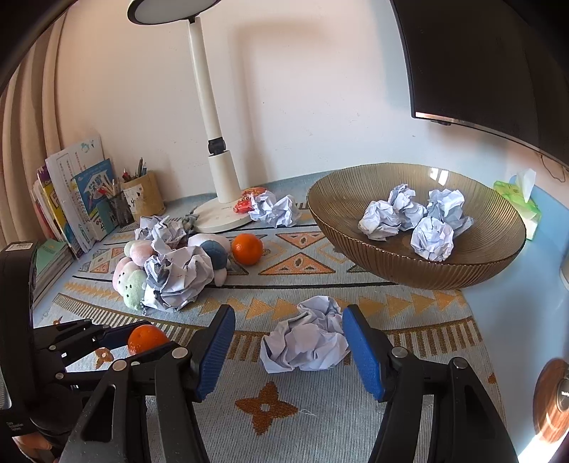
Query: Would you say the point at <345, 353> is behind the point at <164, 306>, depth-wise, from the camera's view?
Result: nope
Query: Would you say the point at <338, 144> is behind the crumpled white paper ball at pixel <305, 339>, depth-wise, from the camera's view?
Result: yep
Query: Would you say the point at <373, 369> is behind the point at <439, 344>, depth-wise, from the camera's view?
Result: nope
